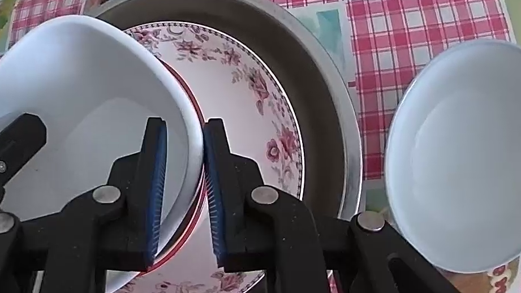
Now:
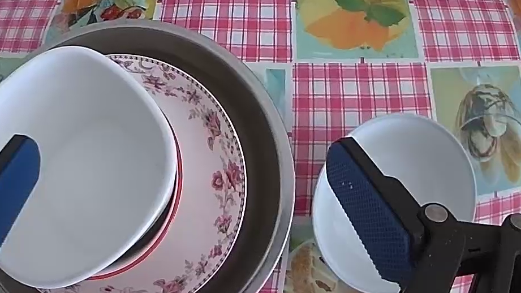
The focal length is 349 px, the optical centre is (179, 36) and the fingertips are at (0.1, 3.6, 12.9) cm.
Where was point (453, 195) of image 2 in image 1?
out of view
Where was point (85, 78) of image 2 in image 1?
[80, 47]
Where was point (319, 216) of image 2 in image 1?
[393, 177]
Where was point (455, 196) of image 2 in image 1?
out of view
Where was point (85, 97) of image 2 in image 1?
[85, 67]
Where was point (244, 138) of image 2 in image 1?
[295, 96]
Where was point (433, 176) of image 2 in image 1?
[520, 112]
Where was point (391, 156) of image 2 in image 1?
[470, 94]
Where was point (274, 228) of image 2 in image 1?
[342, 196]
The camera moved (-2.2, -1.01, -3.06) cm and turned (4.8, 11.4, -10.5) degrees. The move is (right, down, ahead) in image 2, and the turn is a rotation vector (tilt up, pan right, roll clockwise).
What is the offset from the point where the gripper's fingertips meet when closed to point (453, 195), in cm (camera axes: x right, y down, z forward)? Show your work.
In image 1: out of view, so can't triangulate
Depth ~ 15.3 cm
Right of the camera ~ 17.5 cm
Down from the camera ~ 10.2 cm
Offset = (right, down, depth) - fingertips = (17.5, 10.2, 15.3) - (0.1, 3.6, 12.9) = (17.4, 6.6, 2.4) cm
Between the fingers? no
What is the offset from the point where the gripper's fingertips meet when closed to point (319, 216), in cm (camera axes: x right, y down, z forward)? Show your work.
In image 1: (393, 177)
Lens distortion: too large to triangulate
Depth ~ 17.0 cm
Right of the camera ~ 8.0 cm
Down from the camera ~ 10.4 cm
Offset = (right, down, depth) - fingertips = (8.0, 10.4, 17.0) - (0.1, 3.6, 12.9) = (7.9, 6.8, 4.1) cm
Between the fingers? no
